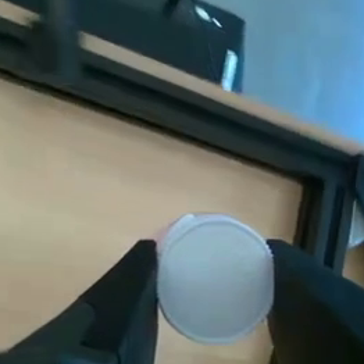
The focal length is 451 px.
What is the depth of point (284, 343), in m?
0.090
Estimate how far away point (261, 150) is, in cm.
24.0
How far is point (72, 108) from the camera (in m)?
0.222
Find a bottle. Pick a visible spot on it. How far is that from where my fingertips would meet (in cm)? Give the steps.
Where the fingertips would meet: at (205, 271), depth ≈ 10.9 cm
Bottle: at (213, 280), depth ≈ 9.2 cm
Forward = object depth - fingertip depth = 9.2 - 10.9 = -1.7 cm
Right of the fingertips ≈ 0.0 cm
Down from the fingertips ≈ -0.1 cm
Distance = sqrt(forward^2 + right^2 + down^2) = sqrt((-1.7)^2 + 0.0^2 + (-0.1)^2) = 1.7 cm
